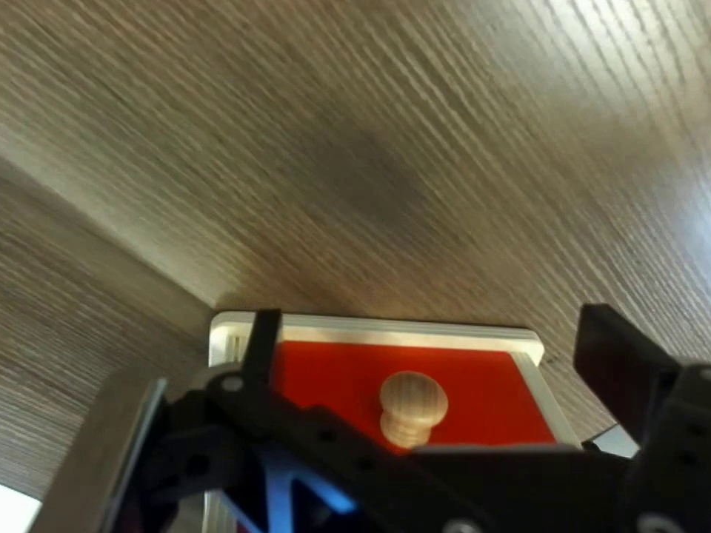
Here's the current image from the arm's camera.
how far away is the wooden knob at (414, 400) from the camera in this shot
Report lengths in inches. 7.7 inches
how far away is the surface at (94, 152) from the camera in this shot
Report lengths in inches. 7.6 inches
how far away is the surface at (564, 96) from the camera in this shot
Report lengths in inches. 7.8 inches
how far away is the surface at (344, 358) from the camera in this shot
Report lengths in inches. 8.9 inches
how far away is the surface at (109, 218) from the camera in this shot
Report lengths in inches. 8.2 inches
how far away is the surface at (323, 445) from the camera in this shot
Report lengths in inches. 3.5 inches
